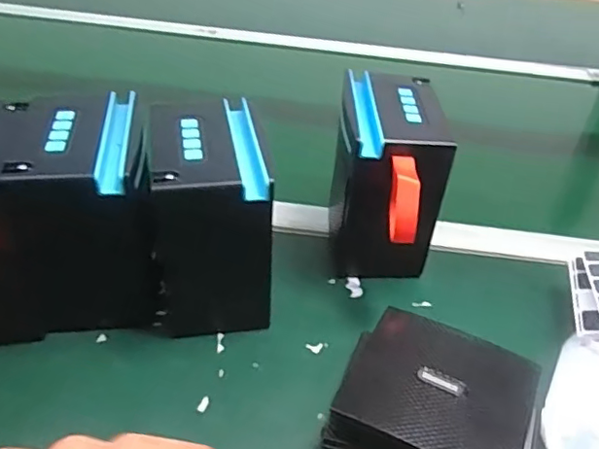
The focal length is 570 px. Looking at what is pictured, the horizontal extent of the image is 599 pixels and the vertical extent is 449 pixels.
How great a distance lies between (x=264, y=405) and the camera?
0.403m

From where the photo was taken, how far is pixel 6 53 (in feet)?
5.558

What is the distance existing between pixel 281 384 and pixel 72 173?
0.663 feet

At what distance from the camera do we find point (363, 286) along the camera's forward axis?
0.493 m

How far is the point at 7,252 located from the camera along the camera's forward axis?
0.403 meters

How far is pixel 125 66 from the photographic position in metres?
1.802

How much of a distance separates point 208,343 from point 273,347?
50 millimetres

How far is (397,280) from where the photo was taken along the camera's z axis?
1.646ft

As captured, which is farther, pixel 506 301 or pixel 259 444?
pixel 506 301

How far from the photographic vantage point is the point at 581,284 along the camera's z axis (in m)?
0.449

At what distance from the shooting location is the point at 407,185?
1.317 feet

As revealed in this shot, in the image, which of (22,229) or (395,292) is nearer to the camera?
(22,229)

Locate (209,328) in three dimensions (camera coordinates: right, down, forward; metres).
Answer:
(-0.069, 0.081, 0.450)

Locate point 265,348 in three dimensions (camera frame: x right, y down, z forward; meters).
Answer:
(-0.025, 0.094, 0.439)

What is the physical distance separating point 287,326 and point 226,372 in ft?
0.201

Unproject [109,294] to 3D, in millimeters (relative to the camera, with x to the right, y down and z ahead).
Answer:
(-145, 54, 448)

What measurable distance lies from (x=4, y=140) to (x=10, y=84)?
1541mm

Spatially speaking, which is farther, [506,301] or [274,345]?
[506,301]

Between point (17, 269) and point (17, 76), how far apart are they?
156.8 centimetres

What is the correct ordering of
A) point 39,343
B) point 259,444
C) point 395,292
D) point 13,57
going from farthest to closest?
point 13,57, point 395,292, point 39,343, point 259,444

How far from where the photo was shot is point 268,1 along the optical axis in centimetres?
242.3

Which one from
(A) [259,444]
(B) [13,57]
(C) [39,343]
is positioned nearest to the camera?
(A) [259,444]

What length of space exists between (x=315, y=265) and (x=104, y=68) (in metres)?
1.524
